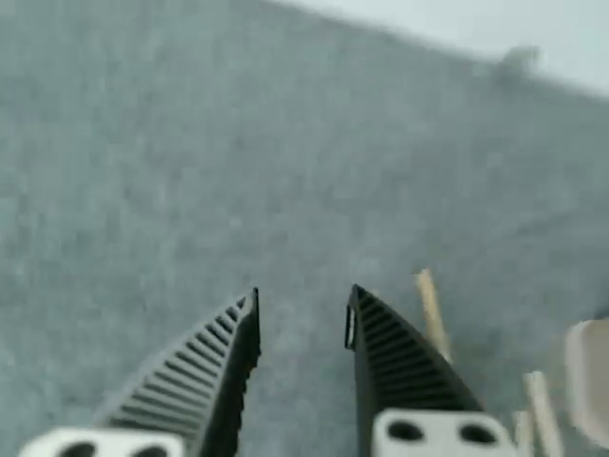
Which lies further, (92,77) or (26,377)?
(92,77)

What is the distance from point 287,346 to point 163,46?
9.41 inches

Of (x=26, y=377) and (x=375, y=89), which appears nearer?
(x=26, y=377)

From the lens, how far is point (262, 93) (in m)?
0.306

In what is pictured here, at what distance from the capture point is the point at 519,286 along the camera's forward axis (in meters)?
0.252

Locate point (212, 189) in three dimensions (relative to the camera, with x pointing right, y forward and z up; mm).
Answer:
(-56, 270, 25)

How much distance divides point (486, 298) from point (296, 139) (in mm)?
154

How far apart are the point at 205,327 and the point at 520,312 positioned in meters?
0.205

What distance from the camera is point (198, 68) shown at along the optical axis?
0.315 metres

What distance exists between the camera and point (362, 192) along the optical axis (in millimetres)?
272

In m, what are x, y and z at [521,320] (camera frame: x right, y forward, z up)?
(0.124, 0.244, -0.051)

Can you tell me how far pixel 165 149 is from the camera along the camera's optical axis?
28.3 centimetres

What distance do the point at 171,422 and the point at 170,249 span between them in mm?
184

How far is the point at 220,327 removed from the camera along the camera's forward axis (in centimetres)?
10.7

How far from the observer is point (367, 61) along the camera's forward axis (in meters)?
0.322

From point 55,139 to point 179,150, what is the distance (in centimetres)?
8.1

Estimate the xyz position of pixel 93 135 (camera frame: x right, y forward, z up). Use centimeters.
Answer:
(-13.8, 28.6, 6.2)

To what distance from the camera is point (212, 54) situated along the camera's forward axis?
12.62 inches

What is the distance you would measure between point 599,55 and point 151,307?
0.367 metres

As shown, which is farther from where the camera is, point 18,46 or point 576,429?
point 18,46

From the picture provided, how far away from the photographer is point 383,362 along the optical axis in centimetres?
9.5
